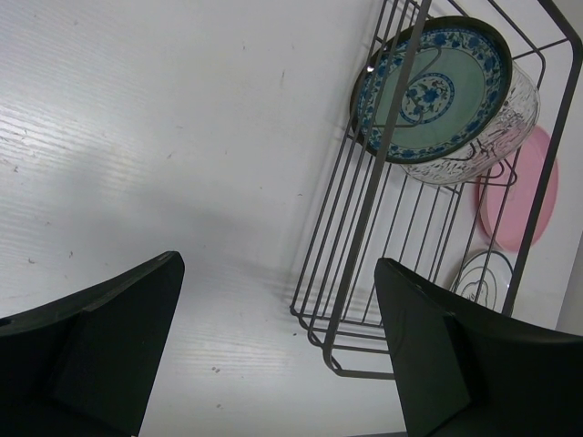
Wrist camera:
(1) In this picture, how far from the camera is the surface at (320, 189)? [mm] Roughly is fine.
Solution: 389 mm.
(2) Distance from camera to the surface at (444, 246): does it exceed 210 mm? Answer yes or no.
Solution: Yes.
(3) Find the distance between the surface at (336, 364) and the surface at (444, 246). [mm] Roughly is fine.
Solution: 285 mm.
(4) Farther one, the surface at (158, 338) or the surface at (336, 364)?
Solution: The surface at (336, 364).
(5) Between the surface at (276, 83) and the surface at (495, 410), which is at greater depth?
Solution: The surface at (276, 83).
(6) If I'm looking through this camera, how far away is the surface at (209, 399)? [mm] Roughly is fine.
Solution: 357 mm.
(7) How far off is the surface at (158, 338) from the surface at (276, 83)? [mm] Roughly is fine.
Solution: 284 mm.
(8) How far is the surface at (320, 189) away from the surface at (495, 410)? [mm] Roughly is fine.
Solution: 331 mm.
